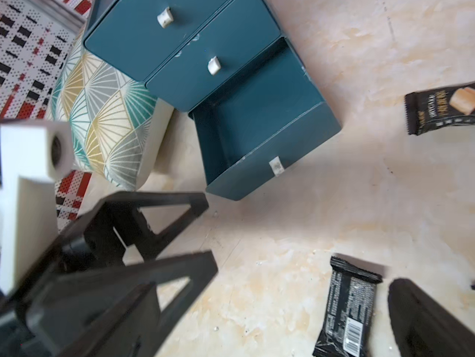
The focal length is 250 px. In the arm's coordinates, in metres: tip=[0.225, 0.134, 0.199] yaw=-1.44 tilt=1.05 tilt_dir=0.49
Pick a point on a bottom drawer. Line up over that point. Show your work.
Bottom drawer: pixel (266, 117)
Going straight down, the gripper lands at: (371, 302)
Error right in the image ≈ -0.117 m
Error up in the image ≈ 0.239 m
Image right, in the arm's axes = (cos(yaw), sin(yaw)) = (cos(-1.44), sin(-1.44)) = (0.130, -0.991)
Image up, in the arm's axes = (-sin(yaw), cos(yaw)) = (0.991, 0.130)
Move = error right × image right + error up × image up = -0.117 × (0.130, -0.991) + 0.239 × (0.991, 0.130) = (0.222, 0.147) m
Target = tip + move = (0.225, 0.134) + (0.222, 0.147) = (0.447, 0.281) m
Length of the move = √(0.222² + 0.147²) = 0.266 m
Lined up before moving (within 0.02 m)? 0.266 ≥ 0.02, so no
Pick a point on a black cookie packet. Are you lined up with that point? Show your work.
Black cookie packet: pixel (473, 103)
Going straight down, the gripper lands at: (371, 302)
Error right in the image ≈ 0.123 m
Error up in the image ≈ 0.156 m
Image right, in the arm's axes = (cos(yaw), sin(yaw)) = (cos(-1.44), sin(-1.44)) = (0.130, -0.991)
Image up, in the arm's axes = (-sin(yaw), cos(yaw)) = (0.991, 0.130)
Move = error right × image right + error up × image up = 0.123 × (0.130, -0.991) + 0.156 × (0.991, 0.130) = (0.171, -0.102) m
Target = tip + move = (0.225, 0.134) + (0.171, -0.102) = (0.396, 0.032) m
Length of the move = √(0.171² + (-0.102)²) = 0.199 m
Lined up (within 0.02 m)? 0.199 ≥ 0.02, so no
